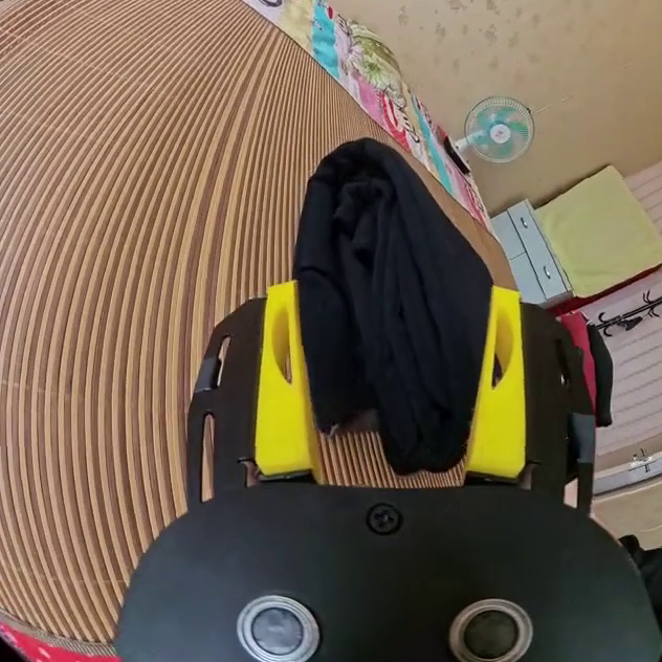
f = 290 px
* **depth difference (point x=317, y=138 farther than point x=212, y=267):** 19.5 cm
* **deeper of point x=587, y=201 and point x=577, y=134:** Point x=587, y=201
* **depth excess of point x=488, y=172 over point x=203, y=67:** 150.1 cm
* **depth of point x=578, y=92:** 101.4 cm
